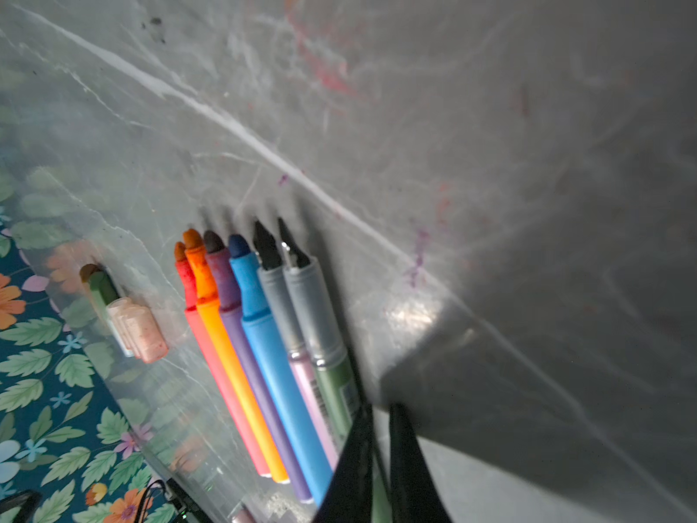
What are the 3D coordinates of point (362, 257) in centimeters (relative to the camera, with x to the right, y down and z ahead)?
(0.5, -0.1, 7.8)

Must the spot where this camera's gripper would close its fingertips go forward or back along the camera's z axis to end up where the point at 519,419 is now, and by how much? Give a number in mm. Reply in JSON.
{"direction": "back", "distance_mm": 27}

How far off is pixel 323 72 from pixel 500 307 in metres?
0.06

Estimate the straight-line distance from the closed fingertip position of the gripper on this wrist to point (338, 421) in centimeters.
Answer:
1.2

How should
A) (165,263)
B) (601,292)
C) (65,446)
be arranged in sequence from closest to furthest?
1. (601,292)
2. (165,263)
3. (65,446)

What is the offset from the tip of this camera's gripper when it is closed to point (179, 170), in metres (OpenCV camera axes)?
(-0.074, -0.081, 0.025)

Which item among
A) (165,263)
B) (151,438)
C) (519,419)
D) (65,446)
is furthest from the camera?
(65,446)

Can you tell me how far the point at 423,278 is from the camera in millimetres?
69

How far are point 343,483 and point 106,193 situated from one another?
0.648 ft

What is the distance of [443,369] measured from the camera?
0.08m

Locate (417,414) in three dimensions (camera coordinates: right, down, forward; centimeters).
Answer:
(2.2, 4.4, 9.0)

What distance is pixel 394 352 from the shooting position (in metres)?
0.09

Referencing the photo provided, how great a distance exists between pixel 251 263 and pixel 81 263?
0.30 metres

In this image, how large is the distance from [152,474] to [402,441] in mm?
958

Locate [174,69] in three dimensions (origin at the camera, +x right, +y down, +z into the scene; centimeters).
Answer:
(-5.4, -5.7, 9.7)

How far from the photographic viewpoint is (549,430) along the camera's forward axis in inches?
2.53

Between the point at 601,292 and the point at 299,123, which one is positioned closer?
the point at 601,292

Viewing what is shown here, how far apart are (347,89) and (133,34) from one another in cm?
8.9

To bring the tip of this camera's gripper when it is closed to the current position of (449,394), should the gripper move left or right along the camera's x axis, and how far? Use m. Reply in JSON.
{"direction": "right", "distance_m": 0.019}

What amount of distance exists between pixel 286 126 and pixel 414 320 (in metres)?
0.06

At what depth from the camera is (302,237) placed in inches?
3.56

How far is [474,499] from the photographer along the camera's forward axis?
91mm

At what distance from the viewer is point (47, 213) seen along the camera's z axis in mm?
302

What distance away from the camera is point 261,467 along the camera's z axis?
160 millimetres

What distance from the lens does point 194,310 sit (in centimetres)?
13.1

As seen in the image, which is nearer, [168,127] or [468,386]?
[468,386]

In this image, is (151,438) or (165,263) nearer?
(165,263)
